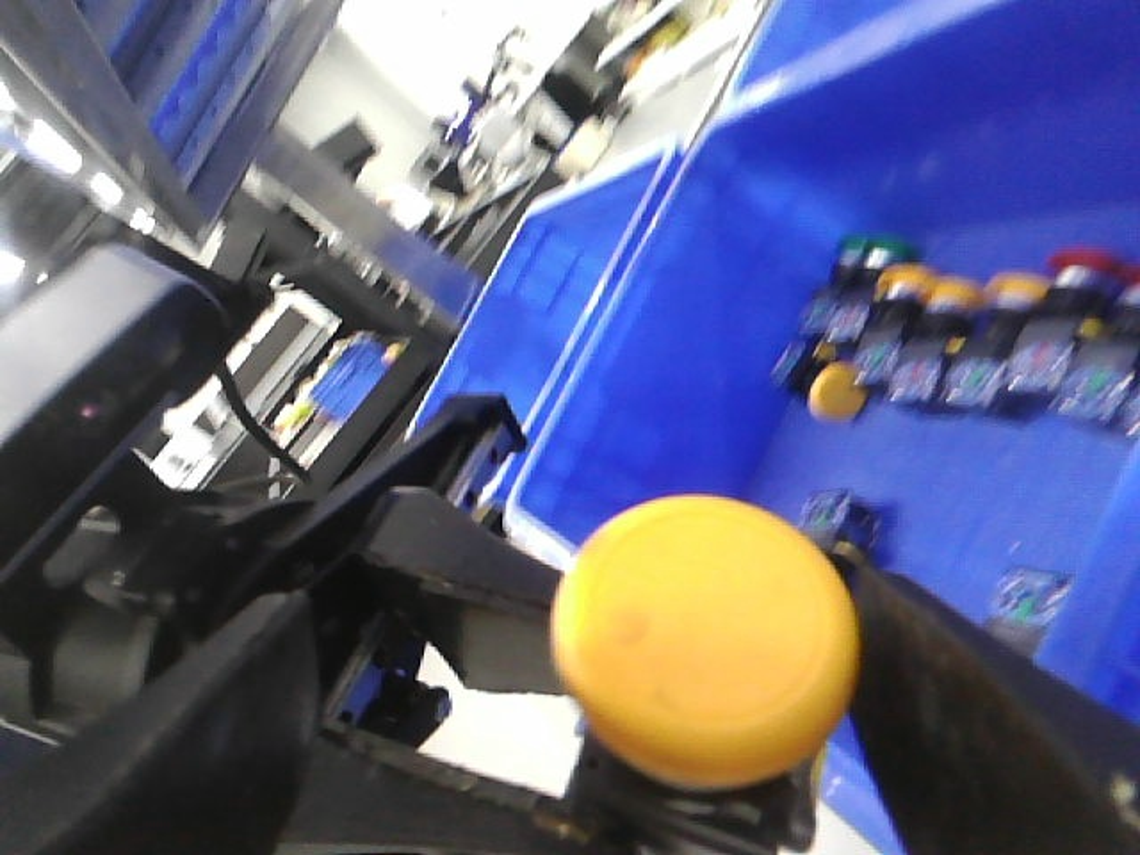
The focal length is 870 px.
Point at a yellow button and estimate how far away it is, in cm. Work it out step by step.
Location: (838, 399)
Edges: (838, 362), (838, 421)
Apparent size = 421 - 362 = 59 px
Physical size ≈ 3.9 cm
Distance from the camera = focal length · physical size / apparent size = 870 · 3.9 / 59 = 57.5 cm
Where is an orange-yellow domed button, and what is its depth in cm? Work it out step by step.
Location: (706, 631)
Edges: (632, 509), (783, 770)
Apparent size = √((783 - 632)² + (770 - 509)²) = 302 px
Physical size ≈ 3.7 cm
Distance from the camera = focal length · physical size / apparent size = 870 · 3.7 / 302 = 10.7 cm
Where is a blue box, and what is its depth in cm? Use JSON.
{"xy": [971, 132], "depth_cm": 47.6}
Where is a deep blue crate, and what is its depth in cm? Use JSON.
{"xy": [524, 333], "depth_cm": 102.9}
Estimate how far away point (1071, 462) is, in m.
0.429
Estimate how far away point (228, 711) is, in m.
0.090
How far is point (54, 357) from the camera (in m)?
0.159
